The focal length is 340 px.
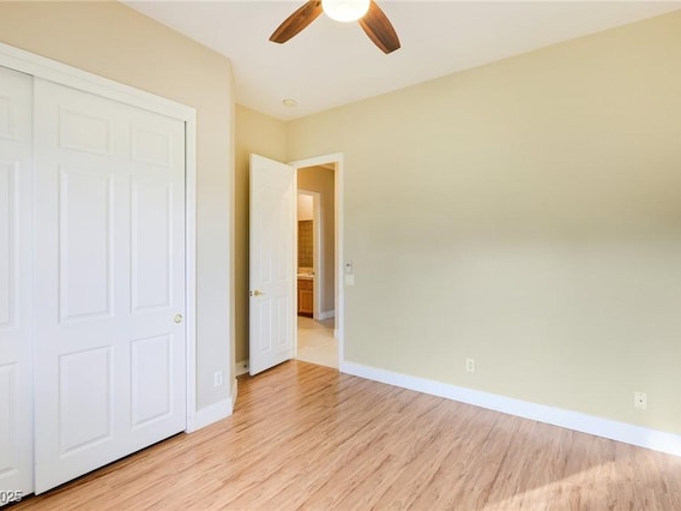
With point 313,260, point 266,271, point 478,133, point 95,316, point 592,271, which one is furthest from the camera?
point 313,260

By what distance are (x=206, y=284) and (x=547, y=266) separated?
8.65ft

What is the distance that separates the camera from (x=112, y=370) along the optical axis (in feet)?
7.03

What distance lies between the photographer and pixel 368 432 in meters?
2.56

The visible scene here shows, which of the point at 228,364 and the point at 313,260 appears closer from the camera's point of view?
the point at 228,364

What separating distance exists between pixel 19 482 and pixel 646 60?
455cm

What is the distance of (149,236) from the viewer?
7.58ft

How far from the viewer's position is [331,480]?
6.64ft

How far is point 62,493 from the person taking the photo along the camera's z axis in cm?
189

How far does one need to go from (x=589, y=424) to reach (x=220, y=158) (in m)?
3.43

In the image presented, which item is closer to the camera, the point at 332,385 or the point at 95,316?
the point at 95,316

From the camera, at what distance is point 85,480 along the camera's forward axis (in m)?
2.00

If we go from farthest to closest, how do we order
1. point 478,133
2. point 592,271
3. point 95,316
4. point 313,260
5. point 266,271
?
point 313,260, point 266,271, point 478,133, point 592,271, point 95,316

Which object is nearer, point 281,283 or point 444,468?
point 444,468

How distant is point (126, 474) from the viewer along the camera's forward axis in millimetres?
2061

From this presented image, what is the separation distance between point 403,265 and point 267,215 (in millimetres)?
1587

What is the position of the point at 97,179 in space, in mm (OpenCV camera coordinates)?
(-1458, -458, 2056)

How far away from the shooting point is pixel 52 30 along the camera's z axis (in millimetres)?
1868

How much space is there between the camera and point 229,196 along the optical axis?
2.83 metres

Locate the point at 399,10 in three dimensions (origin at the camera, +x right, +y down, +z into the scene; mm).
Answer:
(384, -1592, 2237)

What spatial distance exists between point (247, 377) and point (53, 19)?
3181 mm

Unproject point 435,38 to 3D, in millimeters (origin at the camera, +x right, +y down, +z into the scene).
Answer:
(706, -1606, 2559)

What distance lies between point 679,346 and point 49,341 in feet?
12.5
